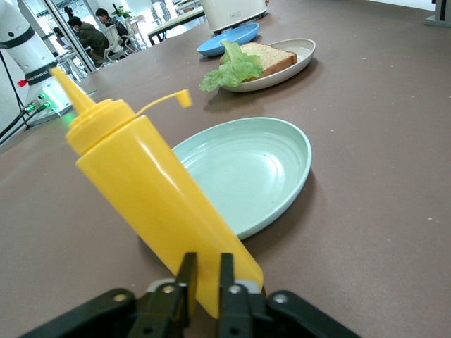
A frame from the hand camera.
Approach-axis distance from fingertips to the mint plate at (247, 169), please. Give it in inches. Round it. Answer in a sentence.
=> The fingertips would draw even with the mint plate at (247, 169) after a forward move of 6 in.
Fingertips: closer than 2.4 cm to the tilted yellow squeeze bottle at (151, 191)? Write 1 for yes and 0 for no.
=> 0
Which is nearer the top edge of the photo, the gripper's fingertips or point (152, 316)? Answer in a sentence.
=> The gripper's fingertips are nearer the top of the photo than point (152, 316).
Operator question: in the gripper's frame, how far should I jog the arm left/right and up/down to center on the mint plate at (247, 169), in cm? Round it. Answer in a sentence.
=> Move the gripper 3 cm to the right and 4 cm up.
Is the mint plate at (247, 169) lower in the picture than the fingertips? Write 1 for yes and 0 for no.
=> 0.
